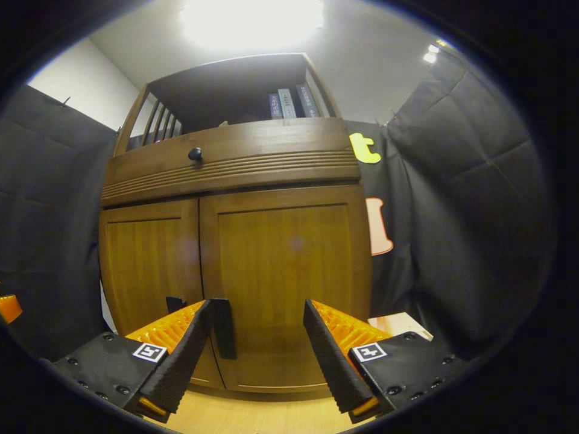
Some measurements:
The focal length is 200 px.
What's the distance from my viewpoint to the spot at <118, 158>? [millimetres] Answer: 289 mm
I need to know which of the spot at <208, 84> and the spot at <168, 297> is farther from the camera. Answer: the spot at <208, 84>
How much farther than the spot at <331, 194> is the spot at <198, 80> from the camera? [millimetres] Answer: 175 mm
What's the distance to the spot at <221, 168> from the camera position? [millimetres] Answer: 290 mm
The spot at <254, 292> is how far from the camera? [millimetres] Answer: 266 mm
